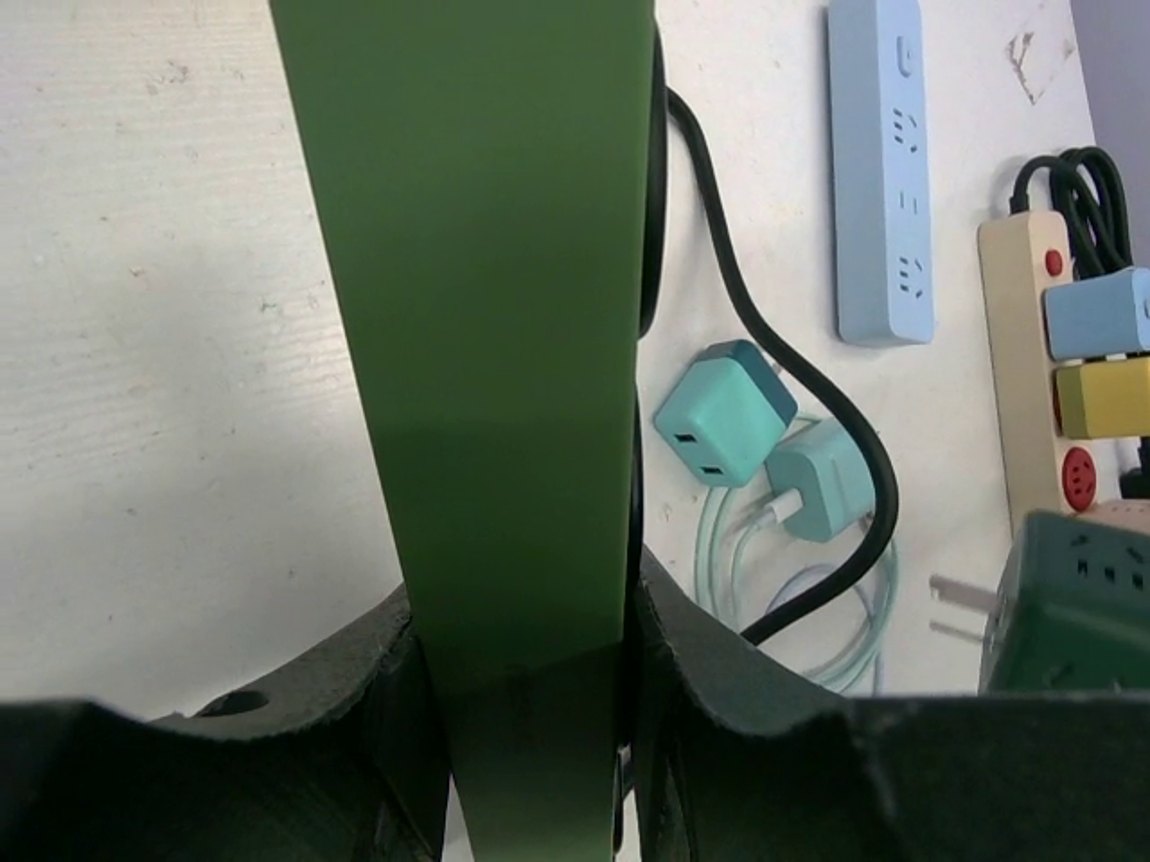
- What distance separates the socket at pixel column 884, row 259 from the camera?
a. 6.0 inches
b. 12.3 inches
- b
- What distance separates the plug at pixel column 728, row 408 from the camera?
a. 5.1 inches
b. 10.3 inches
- b
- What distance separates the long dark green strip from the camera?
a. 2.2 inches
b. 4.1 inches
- a
